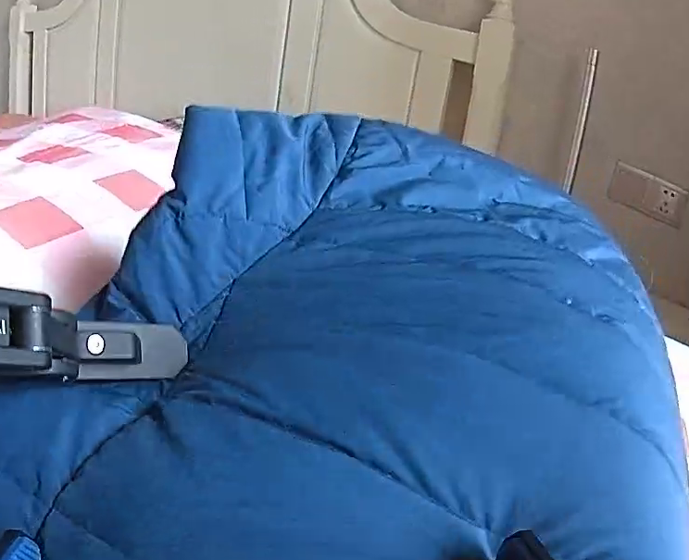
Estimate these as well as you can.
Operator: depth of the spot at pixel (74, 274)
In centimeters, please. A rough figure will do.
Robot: Close to 36 centimeters.
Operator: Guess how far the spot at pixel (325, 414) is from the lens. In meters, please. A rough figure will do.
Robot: 0.14 meters from the camera.
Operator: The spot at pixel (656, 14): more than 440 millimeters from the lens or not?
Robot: yes
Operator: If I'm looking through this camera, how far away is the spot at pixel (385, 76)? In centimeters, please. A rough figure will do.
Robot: Roughly 123 centimeters.
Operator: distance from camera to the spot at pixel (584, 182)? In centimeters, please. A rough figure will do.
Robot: About 116 centimeters from the camera.
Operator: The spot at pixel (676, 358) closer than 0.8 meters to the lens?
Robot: yes
